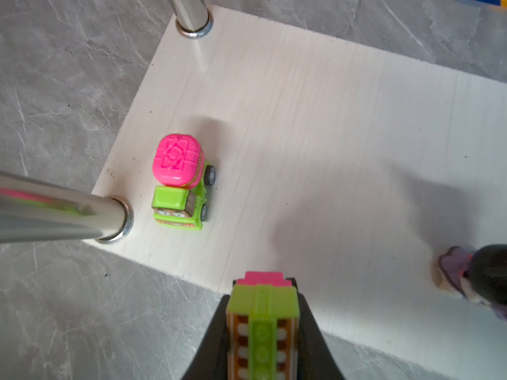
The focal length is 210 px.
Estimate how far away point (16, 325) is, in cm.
19.4
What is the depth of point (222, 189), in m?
0.149
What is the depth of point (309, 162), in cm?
15.2
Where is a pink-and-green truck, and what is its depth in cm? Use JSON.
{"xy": [263, 315], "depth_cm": 7.1}
